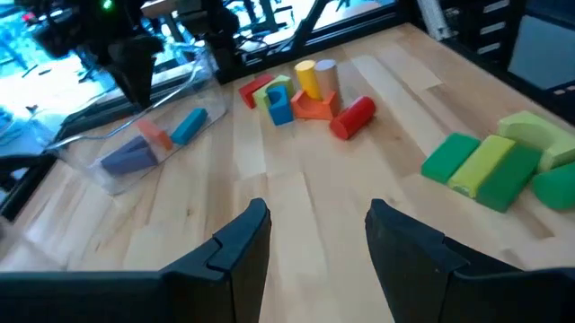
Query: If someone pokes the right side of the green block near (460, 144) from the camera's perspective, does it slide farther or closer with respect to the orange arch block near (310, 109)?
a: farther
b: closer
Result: b: closer
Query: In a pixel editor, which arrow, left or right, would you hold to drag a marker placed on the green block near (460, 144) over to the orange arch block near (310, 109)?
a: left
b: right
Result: a: left
